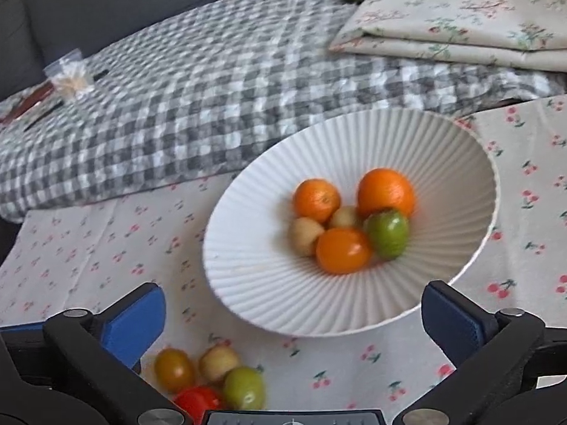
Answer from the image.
With a dark bar growing down from the image's top, would the red tomato at column 197, row 398 stay uncovered longer than the green fruit at column 386, row 229? yes
If the photo were a map with north at the top, would the red tomato at column 197, row 398 be south of the green fruit at column 386, row 229? yes
After spinning the image half a turn, is the red tomato at column 197, row 398 on the right-hand side? yes
